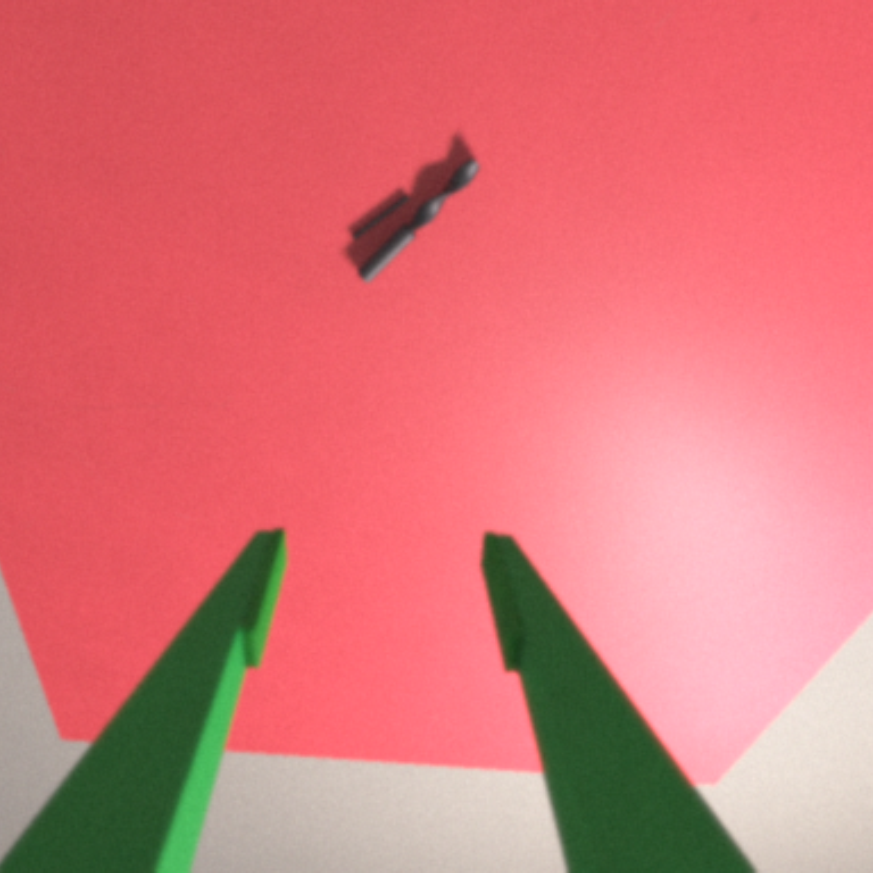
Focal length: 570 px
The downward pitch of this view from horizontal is 56°.
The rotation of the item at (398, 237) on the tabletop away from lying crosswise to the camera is 42°.
